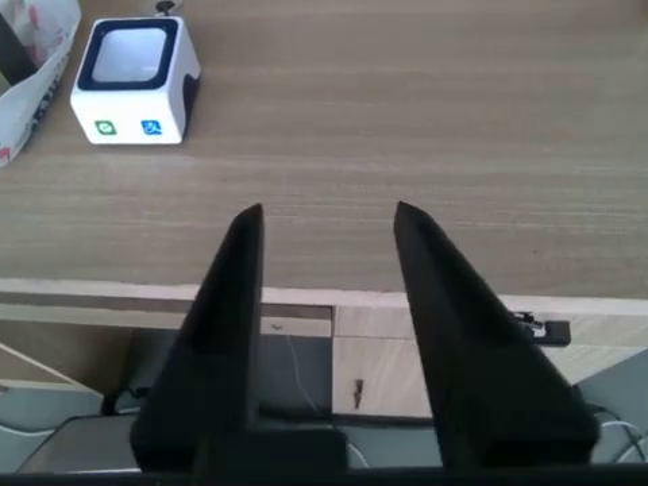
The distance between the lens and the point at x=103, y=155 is 41 centimeters.
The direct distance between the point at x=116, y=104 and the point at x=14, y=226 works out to 14 centimeters.
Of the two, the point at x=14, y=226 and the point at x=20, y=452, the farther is the point at x=20, y=452.
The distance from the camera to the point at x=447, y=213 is 39 centimeters.
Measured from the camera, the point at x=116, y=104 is 38 centimeters away.
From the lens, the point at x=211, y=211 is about 38 centimeters away.
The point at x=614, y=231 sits 39 centimeters from the camera.
